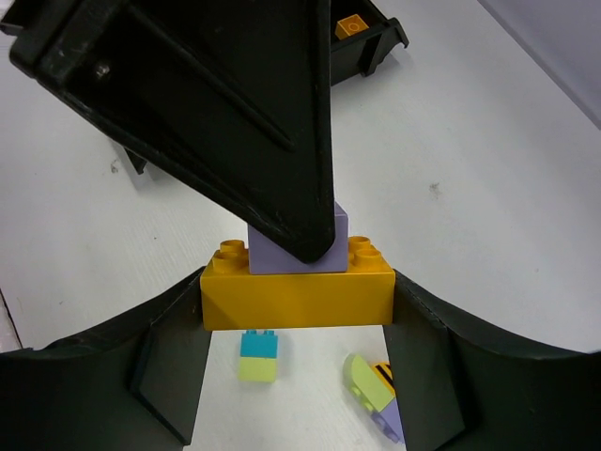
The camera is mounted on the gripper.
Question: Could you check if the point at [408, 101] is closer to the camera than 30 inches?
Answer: Yes

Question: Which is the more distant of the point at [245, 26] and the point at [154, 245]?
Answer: The point at [154, 245]

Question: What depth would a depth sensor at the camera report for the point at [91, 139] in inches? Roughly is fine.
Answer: Roughly 16 inches

